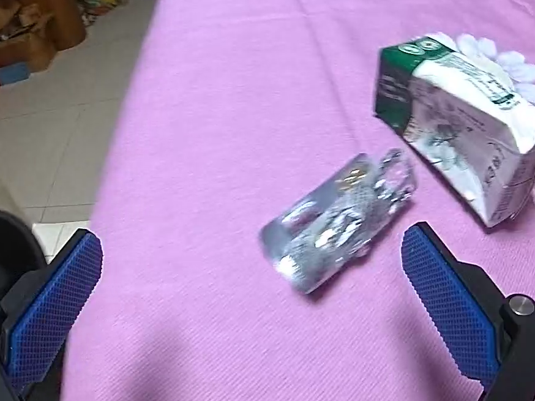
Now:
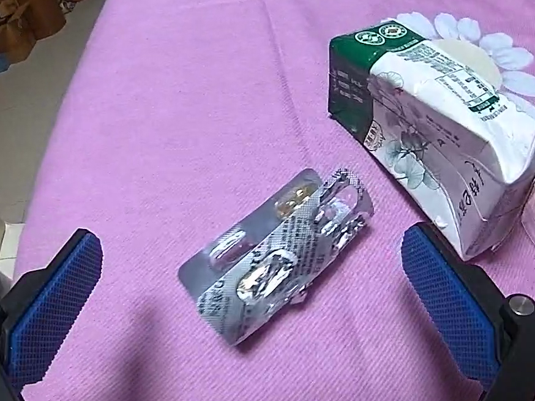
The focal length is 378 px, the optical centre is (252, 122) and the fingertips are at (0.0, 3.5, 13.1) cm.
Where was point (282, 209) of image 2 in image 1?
[342, 185]
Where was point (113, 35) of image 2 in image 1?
[168, 43]
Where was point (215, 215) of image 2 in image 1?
[283, 192]
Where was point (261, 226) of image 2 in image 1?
[325, 198]
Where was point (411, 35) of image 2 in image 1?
[444, 48]
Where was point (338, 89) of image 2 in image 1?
[383, 91]
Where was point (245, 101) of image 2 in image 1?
[300, 101]
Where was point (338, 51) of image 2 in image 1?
[387, 58]
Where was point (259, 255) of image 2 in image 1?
[334, 212]
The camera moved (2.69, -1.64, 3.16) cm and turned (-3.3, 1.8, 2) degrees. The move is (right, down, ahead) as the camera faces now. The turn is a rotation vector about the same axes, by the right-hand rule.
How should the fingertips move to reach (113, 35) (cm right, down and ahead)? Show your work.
Match in image 1: (168, 43)
Lens distortion: too large to triangulate
Depth by eye ≈ 28.9 cm
Right of the camera ≈ -11.4 cm
Down from the camera ≈ -7.1 cm
From the fingertips = (right, down, depth) - fingertips = (-11.4, -7.1, 28.9) - (0.0, 3.5, 13.1) = (-11.4, -10.6, 15.8) cm
Would the fingertips close on that exact spot? no
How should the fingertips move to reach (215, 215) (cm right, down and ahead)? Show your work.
Match in image 1: (283, 192)
Lens distortion: small
Without the rotation = (283, 192) rotated by (3.3, -1.8, -2) degrees = (273, 169)
Parallax in x = 273 - 215 = 58 px
Pixels from centre = 273 - 252 = 21 px
Depth = (focal length · move right - pixels from centre · move ahead) / parallax = (378 · 2.69 - 21 · 3.16) / 58 = (1016.82 - 66.36) / 58 = 950.46 / 58 = 16.4 cm
Right of the camera ≈ -1.6 cm
Down from the camera ≈ 4.2 cm
From the fingertips = (right, down, depth) - fingertips = (-1.6, 4.2, 16.4) - (0.0, 3.5, 13.1) = (-1.6, 0.7, 3.3) cm
Would the fingertips close on that exact spot? no
